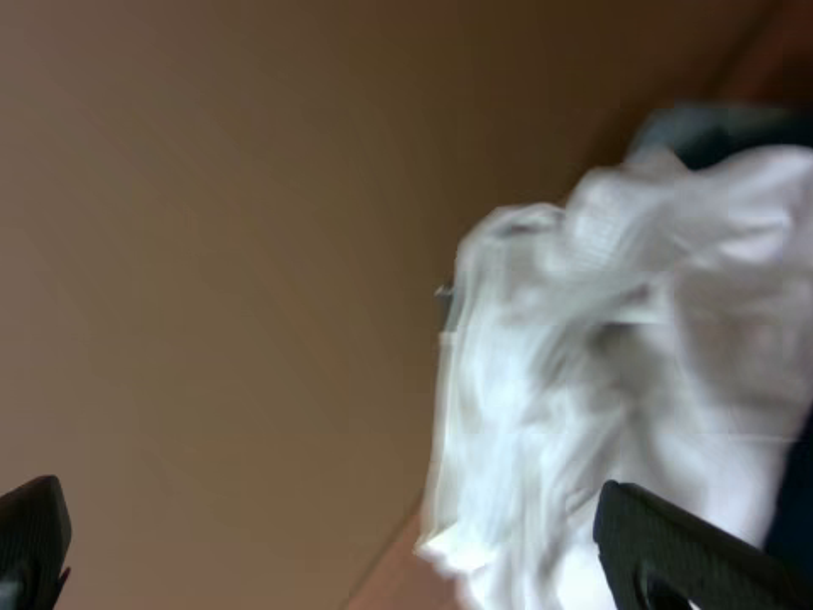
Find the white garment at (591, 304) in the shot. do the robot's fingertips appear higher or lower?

Lower.

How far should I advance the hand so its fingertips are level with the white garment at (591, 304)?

11.6 centimetres.

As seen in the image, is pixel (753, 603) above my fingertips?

No.

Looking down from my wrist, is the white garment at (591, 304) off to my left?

No.

